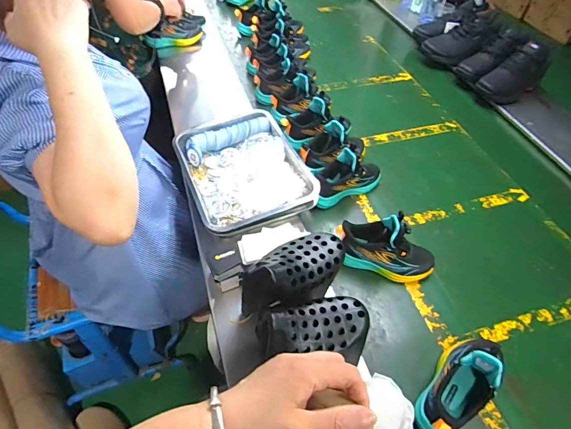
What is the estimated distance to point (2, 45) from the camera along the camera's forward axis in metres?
0.48

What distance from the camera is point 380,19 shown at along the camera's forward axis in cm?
174.7

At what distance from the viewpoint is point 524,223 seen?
35.75 inches

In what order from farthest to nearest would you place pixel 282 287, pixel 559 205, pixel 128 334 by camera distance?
pixel 559 205, pixel 128 334, pixel 282 287

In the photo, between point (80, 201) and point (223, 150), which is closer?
point (80, 201)

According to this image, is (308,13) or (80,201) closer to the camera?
(80,201)

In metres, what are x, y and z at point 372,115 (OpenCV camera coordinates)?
(0.281, -0.320, 1.205)

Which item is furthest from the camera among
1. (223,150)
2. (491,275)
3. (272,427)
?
(223,150)

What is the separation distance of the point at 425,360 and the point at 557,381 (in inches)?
9.16

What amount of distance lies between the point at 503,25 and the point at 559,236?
0.78m

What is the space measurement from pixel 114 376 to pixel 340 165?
3.135 feet

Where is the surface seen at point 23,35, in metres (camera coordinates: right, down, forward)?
(-0.290, -0.197, 0.410)

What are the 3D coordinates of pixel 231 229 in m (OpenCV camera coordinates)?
(-0.111, 0.030, 0.759)

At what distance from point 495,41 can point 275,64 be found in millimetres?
732

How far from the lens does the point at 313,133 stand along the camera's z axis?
986 millimetres

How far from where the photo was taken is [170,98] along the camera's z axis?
3.786 ft

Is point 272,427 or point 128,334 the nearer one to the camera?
point 272,427

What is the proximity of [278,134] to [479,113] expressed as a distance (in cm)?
76.0

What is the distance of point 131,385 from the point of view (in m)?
1.18

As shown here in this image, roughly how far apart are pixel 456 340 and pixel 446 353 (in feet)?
0.12

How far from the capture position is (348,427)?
10.55 inches

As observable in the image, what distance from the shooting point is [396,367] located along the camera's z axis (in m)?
0.68

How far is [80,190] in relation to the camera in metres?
0.42
